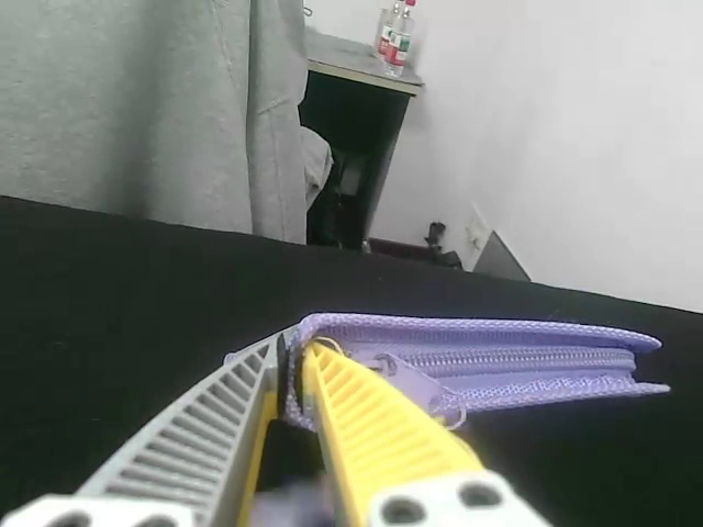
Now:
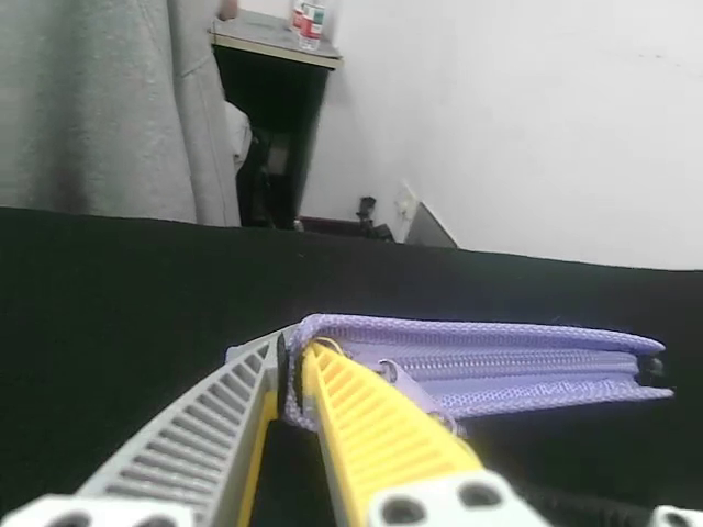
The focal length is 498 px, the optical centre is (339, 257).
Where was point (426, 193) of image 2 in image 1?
[500, 223]
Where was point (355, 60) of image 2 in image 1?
[437, 87]
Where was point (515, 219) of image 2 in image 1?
[596, 257]
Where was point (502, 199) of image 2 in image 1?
[583, 235]
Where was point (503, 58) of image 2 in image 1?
[593, 92]
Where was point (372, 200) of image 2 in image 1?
[442, 226]
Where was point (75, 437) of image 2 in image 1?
hidden
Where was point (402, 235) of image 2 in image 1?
[472, 264]
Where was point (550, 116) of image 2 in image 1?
[642, 154]
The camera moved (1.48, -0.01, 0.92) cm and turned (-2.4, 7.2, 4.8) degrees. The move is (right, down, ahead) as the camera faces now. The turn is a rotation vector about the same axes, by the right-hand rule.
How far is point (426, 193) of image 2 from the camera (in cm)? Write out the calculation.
Match in image 1: (500, 223)
Lens distortion: small
Corrected for the turn = (500, 223) rotated by (2.4, -7.2, -4.8) degrees = (430, 193)
Shift in x = 430 − 426 = 4 px, too small to triangulate
Depth ≈ 169.0 cm
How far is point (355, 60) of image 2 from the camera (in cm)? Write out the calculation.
Match in image 1: (437, 87)
Lens distortion: small
Corrected for the turn = (437, 87) rotated by (2.4, -7.2, -4.8) degrees = (359, 61)
Shift in x = 359 − 355 = 4 px, too small to triangulate
Depth ≈ 212.4 cm
